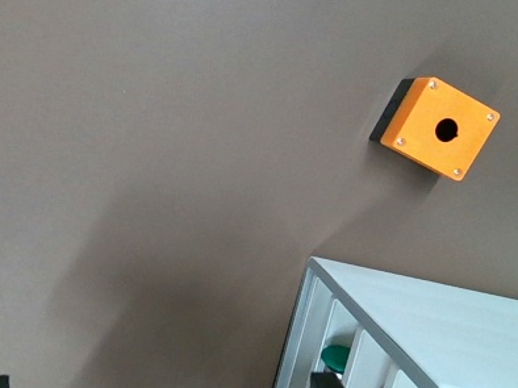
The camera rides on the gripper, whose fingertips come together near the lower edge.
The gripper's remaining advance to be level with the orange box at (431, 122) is 12 inches.
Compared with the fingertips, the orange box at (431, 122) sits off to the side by 9 inches right.
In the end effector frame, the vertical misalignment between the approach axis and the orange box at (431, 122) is 4 inches up.
